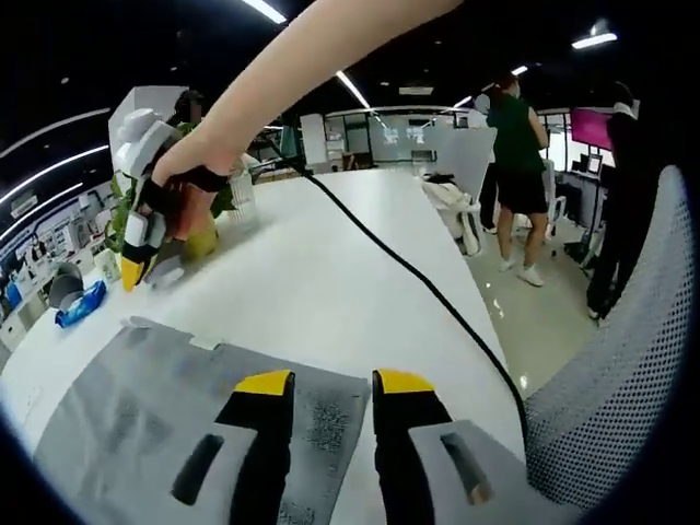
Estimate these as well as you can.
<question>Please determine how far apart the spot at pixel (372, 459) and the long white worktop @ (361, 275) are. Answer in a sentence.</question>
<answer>The distance separating the spot at pixel (372, 459) and the long white worktop @ (361, 275) is roughly 20.3 cm.</answer>
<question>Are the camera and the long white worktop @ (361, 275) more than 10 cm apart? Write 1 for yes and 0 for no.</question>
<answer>1</answer>
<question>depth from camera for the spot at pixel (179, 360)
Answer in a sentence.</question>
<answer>Looking through the camera, the spot at pixel (179, 360) is about 16.9 cm away.</answer>
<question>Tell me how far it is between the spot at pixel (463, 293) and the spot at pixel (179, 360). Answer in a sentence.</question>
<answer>The vector from the spot at pixel (463, 293) to the spot at pixel (179, 360) has a length of 29.1 cm.</answer>
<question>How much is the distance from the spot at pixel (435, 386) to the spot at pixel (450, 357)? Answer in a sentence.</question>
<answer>The direct distance between the spot at pixel (435, 386) and the spot at pixel (450, 357) works out to 3.0 cm.</answer>
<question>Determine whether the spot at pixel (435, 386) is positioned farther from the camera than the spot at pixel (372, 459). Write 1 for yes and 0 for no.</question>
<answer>1</answer>
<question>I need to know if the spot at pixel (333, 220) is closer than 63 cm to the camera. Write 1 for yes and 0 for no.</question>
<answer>1</answer>
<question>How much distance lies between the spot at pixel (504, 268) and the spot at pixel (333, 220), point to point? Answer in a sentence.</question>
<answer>The straight-line distance between the spot at pixel (504, 268) and the spot at pixel (333, 220) is 166.5 cm.</answer>
